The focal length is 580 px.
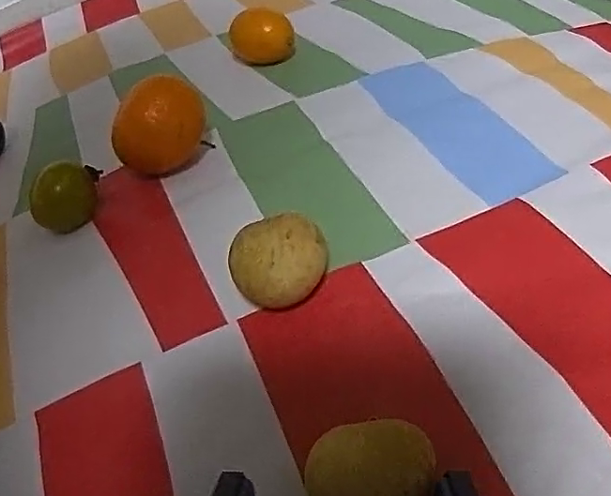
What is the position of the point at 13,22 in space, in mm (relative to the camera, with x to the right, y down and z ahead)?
(-235, -189, 401)

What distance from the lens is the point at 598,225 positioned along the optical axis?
17.9 cm

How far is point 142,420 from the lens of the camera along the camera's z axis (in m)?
0.149

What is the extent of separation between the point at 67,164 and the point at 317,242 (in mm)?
112

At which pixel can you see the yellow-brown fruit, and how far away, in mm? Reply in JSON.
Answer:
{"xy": [371, 477], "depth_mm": 109}

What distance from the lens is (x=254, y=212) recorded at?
0.206m

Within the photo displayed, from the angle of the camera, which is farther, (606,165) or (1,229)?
(1,229)

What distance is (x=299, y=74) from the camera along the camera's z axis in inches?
11.16

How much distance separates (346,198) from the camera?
20.4 centimetres

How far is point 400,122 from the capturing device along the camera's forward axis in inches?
9.35

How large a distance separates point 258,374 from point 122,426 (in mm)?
41

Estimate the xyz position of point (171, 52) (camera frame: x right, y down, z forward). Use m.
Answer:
(-0.083, -0.122, 0.337)

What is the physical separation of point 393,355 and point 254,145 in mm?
121

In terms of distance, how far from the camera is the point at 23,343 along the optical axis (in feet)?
0.580

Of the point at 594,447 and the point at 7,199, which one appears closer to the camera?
the point at 594,447

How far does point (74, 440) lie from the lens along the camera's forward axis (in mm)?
147

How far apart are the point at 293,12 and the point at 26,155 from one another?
0.618 ft

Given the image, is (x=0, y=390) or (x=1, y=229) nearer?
(x=0, y=390)
